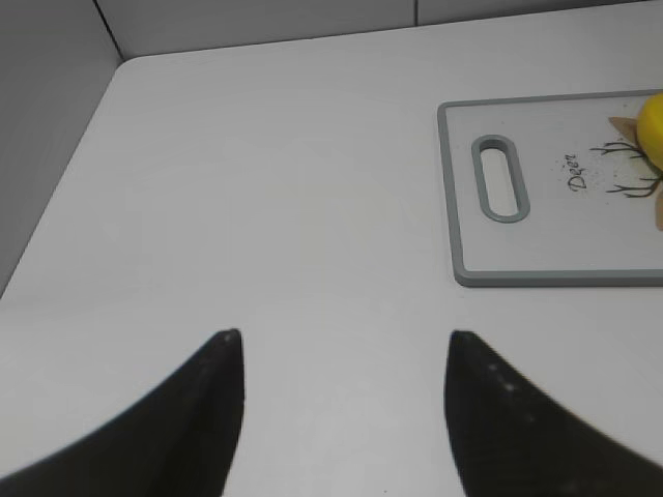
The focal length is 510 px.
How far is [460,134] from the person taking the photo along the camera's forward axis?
498 millimetres

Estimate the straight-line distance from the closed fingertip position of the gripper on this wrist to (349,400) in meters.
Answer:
0.243

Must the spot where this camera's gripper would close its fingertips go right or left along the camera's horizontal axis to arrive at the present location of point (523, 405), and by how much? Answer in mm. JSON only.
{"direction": "right", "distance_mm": 29}

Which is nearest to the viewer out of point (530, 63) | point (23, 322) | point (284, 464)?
point (284, 464)

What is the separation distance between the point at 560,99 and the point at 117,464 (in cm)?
53.6

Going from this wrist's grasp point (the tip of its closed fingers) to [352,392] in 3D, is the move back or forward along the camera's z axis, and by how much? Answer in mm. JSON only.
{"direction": "forward", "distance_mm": 231}

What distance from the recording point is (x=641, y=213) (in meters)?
0.409

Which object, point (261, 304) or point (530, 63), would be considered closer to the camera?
point (261, 304)

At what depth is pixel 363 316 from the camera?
388 mm

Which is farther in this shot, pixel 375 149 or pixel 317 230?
pixel 375 149

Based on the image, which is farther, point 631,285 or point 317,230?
point 317,230

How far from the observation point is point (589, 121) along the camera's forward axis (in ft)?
1.587

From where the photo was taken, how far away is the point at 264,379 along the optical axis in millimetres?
365

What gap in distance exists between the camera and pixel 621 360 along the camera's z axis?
0.343 m

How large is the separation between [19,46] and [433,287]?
454mm

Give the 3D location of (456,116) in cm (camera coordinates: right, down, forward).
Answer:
(12.3, -11.7, 51.5)

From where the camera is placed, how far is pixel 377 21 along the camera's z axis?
2.120 feet

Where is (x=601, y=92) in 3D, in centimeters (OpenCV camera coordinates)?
(27.0, -14.1, 51.8)

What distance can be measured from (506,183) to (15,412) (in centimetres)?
43.1

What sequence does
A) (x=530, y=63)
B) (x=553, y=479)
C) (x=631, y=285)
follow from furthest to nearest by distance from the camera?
(x=530, y=63) → (x=631, y=285) → (x=553, y=479)

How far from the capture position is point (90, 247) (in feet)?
1.542

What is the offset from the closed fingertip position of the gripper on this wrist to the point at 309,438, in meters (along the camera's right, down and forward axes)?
(-0.019, 0.103, 0.215)

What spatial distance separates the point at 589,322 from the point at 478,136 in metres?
0.208

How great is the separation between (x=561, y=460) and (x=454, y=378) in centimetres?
4.2

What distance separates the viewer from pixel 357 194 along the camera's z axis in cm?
47.2

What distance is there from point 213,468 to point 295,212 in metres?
0.376

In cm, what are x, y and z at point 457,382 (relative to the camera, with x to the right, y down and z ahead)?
(2.6, 3.2, 10.9)
